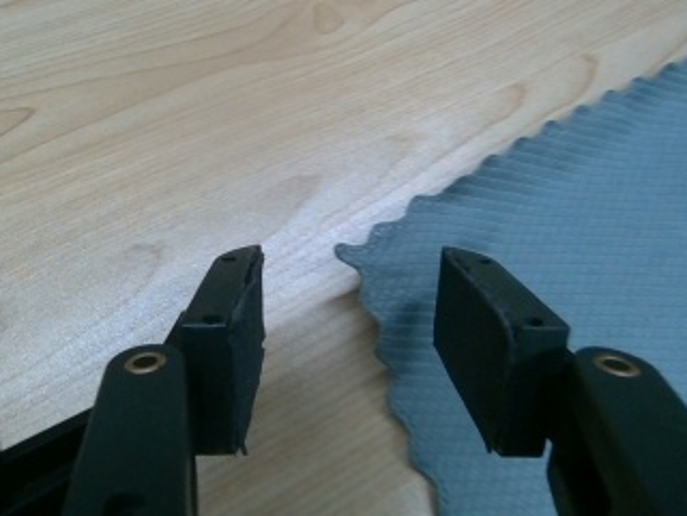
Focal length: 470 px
Looking at this photo, is the cloth at pixel [602, 216] farther from the camera than the surface at [677, 74]? No.
Compute the norm of the vector from the surface at [662, 284] to the surface at [24, 246]. Give it in millimeters. Leave out the unit. 184
From where this photo was taken, how far away is the surface at [383, 44] (millimeters)? Leave out the unit. 169
How far from the camera would you say the surface at [39, 422] is (millimeters)? Leave out the unit. 107
Nearer to camera: the surface at [24, 246], or the surface at [662, 284]? surface at [24, 246]
Which one is more distant from the lens: the surface at [524, 164] or the surface at [396, 489]? surface at [524, 164]
